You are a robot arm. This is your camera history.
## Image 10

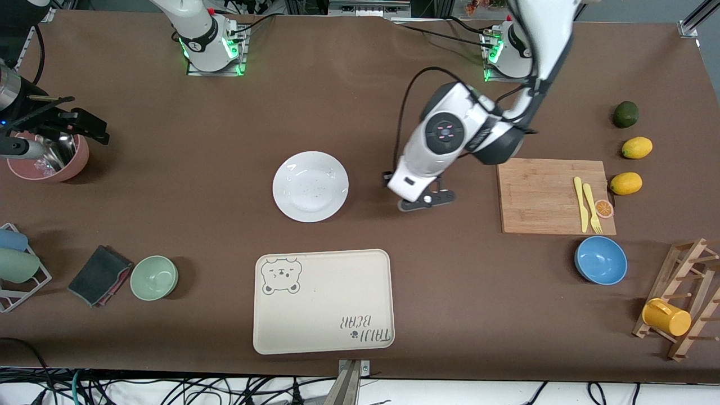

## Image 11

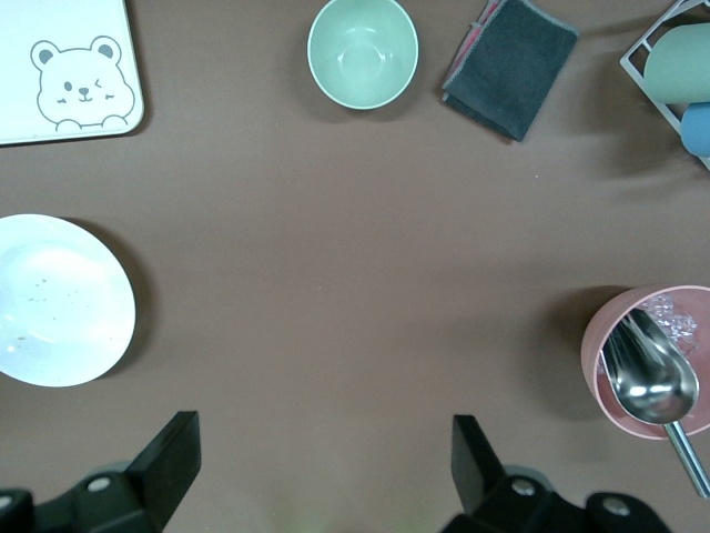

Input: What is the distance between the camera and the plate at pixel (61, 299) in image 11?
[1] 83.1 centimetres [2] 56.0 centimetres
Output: 2
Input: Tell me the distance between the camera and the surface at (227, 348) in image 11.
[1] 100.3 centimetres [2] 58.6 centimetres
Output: 2
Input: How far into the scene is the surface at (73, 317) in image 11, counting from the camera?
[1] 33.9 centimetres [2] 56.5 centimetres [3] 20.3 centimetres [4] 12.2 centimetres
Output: 2
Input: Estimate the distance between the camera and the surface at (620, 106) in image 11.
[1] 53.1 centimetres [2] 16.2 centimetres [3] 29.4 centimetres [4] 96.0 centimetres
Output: 1
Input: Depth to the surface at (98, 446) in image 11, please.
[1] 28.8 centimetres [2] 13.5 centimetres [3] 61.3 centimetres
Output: 3
